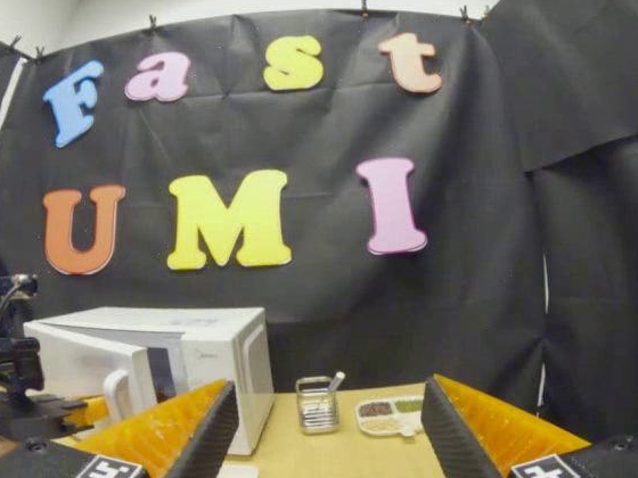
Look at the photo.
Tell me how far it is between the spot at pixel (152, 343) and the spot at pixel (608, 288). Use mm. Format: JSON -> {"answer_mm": 969}
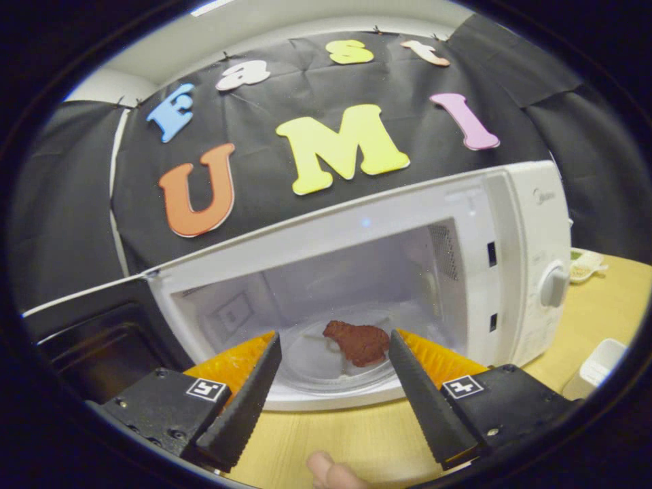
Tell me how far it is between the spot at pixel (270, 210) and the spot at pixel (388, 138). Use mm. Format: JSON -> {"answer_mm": 436}
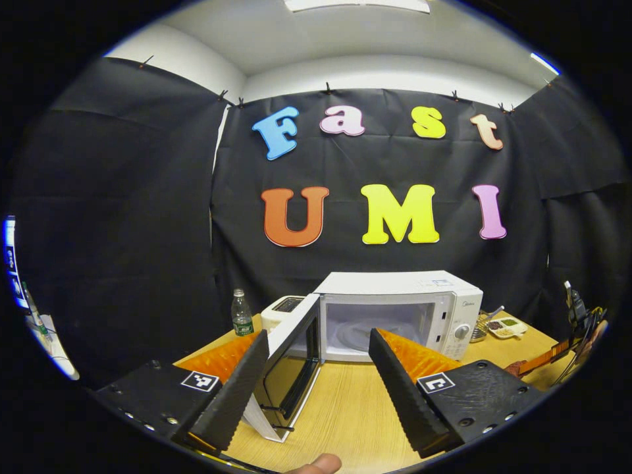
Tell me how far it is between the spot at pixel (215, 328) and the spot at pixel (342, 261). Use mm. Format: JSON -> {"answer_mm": 690}
